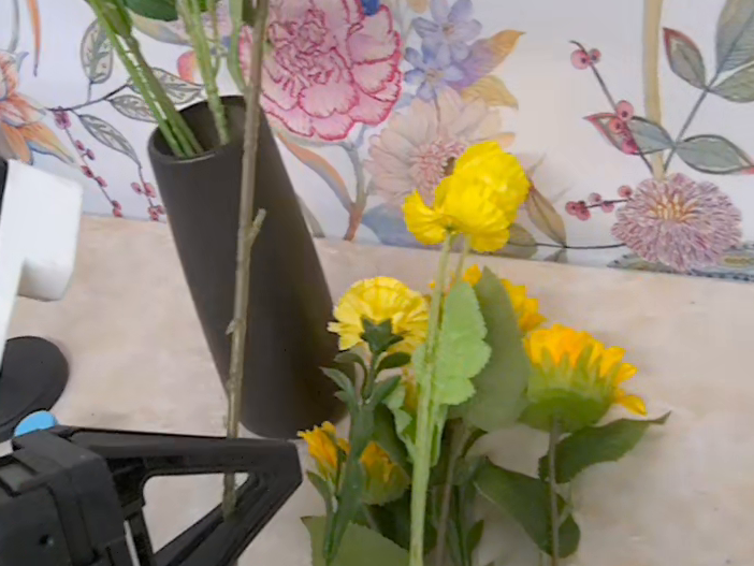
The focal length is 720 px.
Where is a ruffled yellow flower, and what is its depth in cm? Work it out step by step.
Location: (578, 378)
Edges: (529, 376), (631, 378)
Apparent span = sqrt((631 - 529)**2 + (378 - 376)**2) = 102 px
Physical span ~ 6.6 cm
Depth = focal length * physical span / apparent span = 720 * 6.6 / 102 = 46.6 cm
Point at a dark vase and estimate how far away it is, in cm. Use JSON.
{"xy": [291, 396], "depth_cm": 49.3}
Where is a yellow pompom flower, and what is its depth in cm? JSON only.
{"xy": [377, 298], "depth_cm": 45.2}
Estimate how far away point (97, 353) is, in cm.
65.1
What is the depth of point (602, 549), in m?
0.426
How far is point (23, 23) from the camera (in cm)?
69.8
